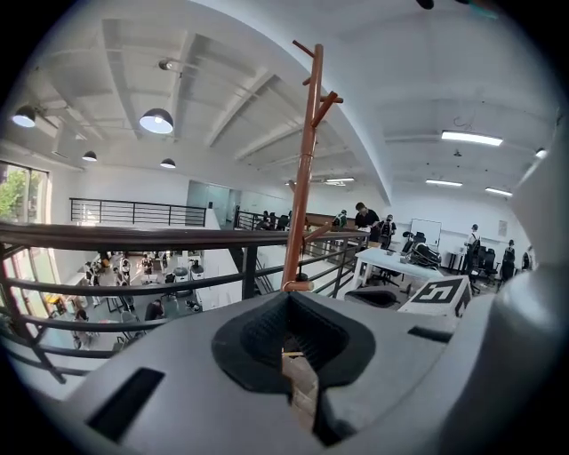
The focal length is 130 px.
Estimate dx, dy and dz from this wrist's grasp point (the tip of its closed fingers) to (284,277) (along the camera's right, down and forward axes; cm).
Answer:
(-1.0, 7.2, 20.7)

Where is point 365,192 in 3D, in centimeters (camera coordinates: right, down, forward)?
(374.7, -160.2, 570.4)

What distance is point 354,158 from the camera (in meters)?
4.547

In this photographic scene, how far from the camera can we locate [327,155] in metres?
4.772

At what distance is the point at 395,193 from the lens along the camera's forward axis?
15.983 ft

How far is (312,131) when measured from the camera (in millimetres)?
287

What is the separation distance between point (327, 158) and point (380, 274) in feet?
14.917

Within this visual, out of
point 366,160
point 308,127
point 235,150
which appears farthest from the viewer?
point 235,150

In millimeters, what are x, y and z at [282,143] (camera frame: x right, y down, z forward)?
(-134, -3040, 4483)

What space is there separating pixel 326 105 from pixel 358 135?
5.513ft

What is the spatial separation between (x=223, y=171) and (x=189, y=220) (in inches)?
106.35

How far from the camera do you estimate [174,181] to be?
452.9 cm

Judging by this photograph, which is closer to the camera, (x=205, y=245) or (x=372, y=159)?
(x=205, y=245)

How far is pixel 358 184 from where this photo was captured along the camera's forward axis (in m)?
5.950

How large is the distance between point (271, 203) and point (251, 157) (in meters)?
2.710

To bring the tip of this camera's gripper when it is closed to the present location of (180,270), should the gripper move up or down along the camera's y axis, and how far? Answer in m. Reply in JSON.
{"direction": "down", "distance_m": 1.648}

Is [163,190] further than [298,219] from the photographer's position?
Yes

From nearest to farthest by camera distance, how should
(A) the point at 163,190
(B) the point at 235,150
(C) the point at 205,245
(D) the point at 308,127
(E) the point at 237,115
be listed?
(D) the point at 308,127
(C) the point at 205,245
(E) the point at 237,115
(A) the point at 163,190
(B) the point at 235,150

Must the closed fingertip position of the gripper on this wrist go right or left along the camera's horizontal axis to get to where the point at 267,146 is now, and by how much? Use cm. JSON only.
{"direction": "left", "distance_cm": 73.5}

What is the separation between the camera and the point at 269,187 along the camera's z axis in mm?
7562

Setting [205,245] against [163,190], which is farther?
[163,190]

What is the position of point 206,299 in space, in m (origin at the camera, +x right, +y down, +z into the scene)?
(-2.611, 2.402, 3.765)

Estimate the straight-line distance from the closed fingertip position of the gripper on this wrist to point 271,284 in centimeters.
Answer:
433.0

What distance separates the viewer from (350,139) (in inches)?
59.13

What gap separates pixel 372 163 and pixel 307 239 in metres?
2.526

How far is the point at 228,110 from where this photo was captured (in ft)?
9.738

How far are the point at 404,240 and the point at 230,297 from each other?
21.430 ft
